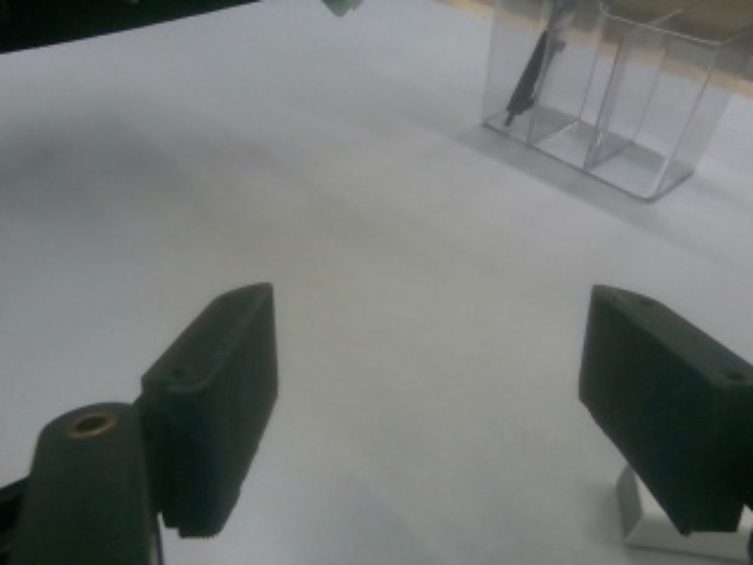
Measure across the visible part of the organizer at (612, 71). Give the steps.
True size ≈ 13.3 cm
Edge pixels: (485, 100), (728, 100)
Apparent size = 728 - 485 = 243 px
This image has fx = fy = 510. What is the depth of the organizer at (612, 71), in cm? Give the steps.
Depth = focal length * true size / apparent size = 510 * 13.3 / 243 = 27.9 cm
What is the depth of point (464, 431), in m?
0.181
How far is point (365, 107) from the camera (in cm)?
36.9
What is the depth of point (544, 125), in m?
0.309
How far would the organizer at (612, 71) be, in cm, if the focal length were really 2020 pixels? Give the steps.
Depth = focal length * true size / apparent size = 2020 * 13.3 / 243 = 110.6 cm
